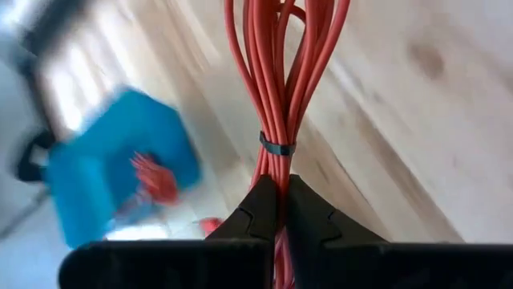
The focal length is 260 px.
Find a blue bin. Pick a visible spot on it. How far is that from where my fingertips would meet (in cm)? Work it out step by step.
Where the fingertips would meet: pixel (282, 192), depth ≈ 11.0 cm
Blue bin: pixel (91, 181), depth ≈ 37.6 cm
Forward = object depth - fingertip depth = 37.6 - 11.0 = 26.6 cm
Right of the fingertips ≈ -25.3 cm
Down from the fingertips ≈ 3.0 cm
Straight-line distance = √(forward² + right² + down²) = √(26.6² + (-25.3)² + 3.0²) = 36.8 cm
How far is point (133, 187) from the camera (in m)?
0.36
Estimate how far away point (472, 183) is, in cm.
20.6
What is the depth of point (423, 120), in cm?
22.2
